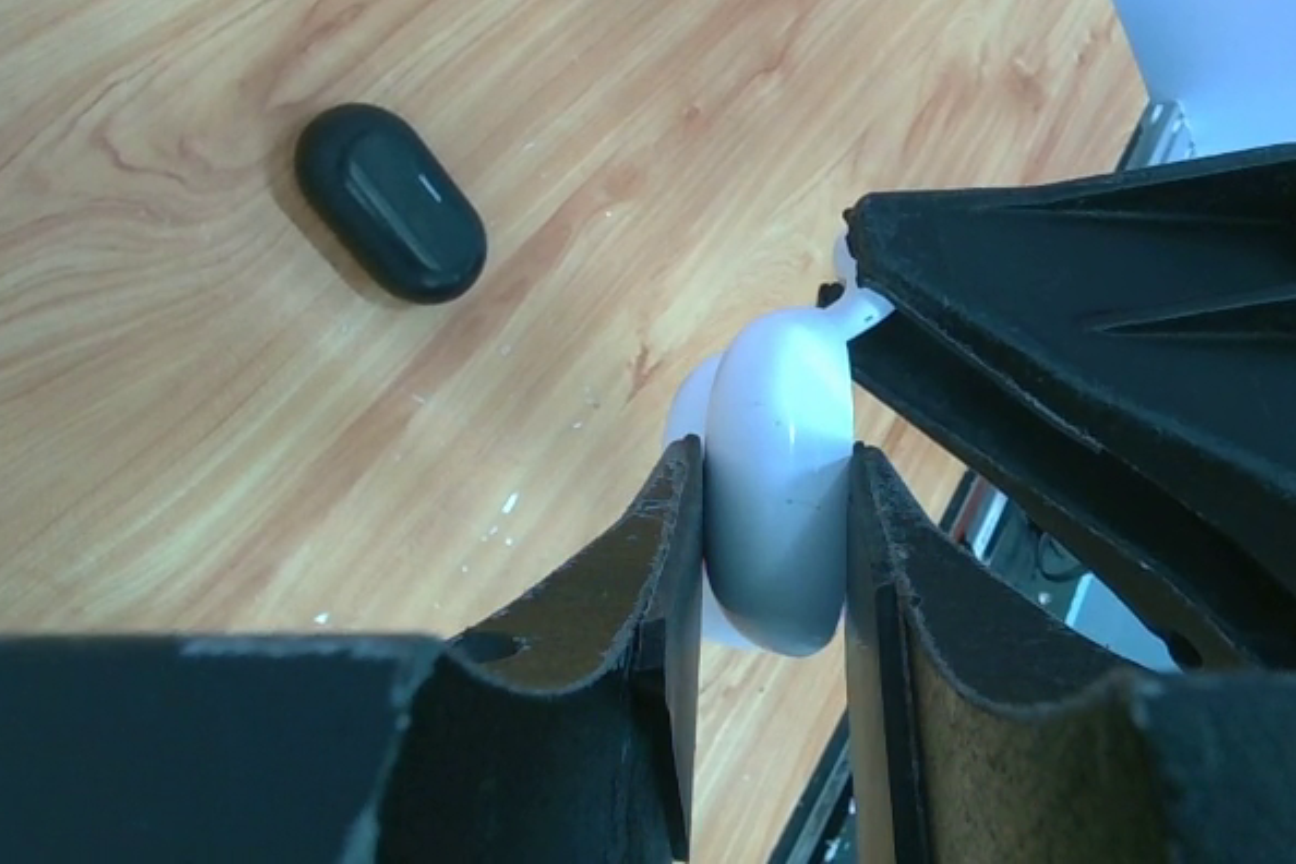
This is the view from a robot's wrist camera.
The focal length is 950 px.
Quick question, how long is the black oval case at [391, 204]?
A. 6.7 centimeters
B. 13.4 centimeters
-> A
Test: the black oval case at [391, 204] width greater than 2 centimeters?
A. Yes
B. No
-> A
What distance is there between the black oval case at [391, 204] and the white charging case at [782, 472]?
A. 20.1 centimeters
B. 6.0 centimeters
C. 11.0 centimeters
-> A
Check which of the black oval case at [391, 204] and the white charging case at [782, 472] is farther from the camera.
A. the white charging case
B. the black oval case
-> B
